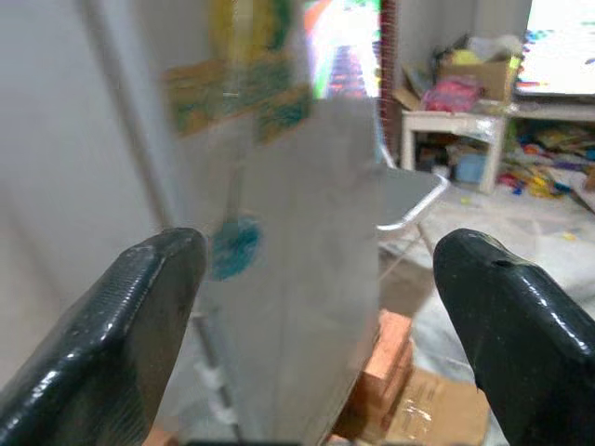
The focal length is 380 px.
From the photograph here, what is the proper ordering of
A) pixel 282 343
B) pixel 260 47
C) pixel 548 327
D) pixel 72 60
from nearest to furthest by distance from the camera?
pixel 548 327 < pixel 72 60 < pixel 260 47 < pixel 282 343

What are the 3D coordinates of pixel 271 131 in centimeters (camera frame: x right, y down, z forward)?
(-2.9, -9.5, 40.2)

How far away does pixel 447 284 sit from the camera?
0.10 meters

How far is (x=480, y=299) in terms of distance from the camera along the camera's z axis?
0.08 metres

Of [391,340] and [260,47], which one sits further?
[391,340]

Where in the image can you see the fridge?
(280, 280)

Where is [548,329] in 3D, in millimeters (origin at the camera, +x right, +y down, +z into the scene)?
(41, 18, 62)

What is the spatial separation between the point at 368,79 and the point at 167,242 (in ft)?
1.96

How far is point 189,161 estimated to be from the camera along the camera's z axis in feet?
1.04

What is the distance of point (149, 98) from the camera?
279mm

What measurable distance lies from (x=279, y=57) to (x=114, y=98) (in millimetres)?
179

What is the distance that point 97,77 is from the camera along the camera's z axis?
0.28 metres

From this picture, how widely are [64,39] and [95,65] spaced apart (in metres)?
0.03

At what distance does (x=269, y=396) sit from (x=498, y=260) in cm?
49.1

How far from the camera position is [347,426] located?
92.7 centimetres

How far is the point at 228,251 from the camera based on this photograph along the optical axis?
37.9cm

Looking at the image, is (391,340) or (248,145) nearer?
(248,145)

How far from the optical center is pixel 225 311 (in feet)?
1.30
